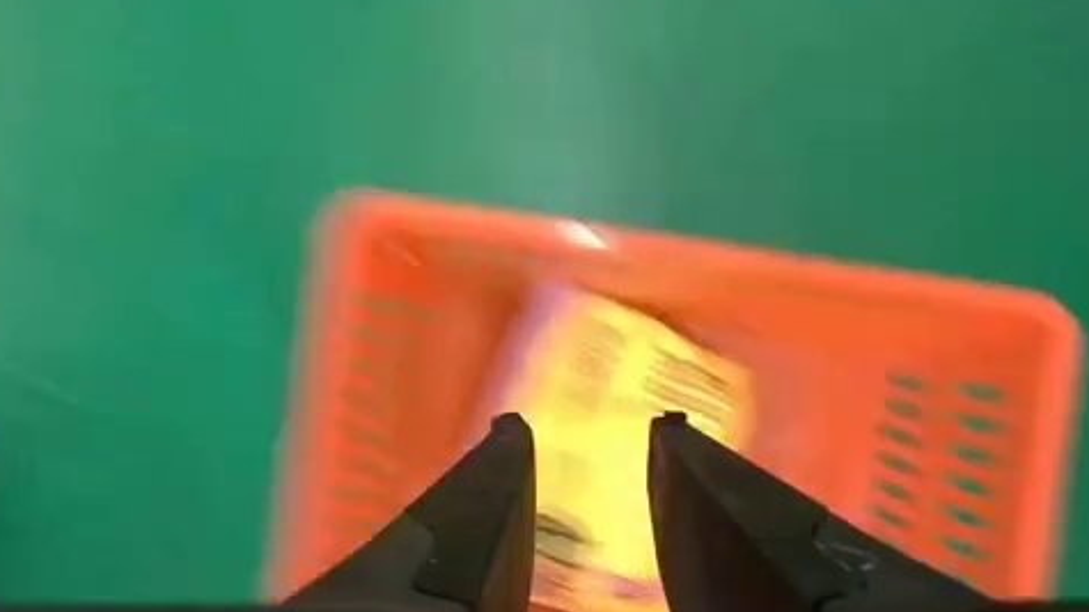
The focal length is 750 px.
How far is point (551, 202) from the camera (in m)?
0.21
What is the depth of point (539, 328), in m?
0.19
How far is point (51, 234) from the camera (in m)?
0.21
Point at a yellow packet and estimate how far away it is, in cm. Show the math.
Position in the image: (606, 370)
Opposite edges: (555, 606), (653, 322)
Apparent size = √((653 - 555)² + (606 - 322)²) = 300 px
Physical size ≈ 7.7 cm
Depth = focal length × physical size / apparent size = 750 × 7.7 / 300 = 19.2 cm
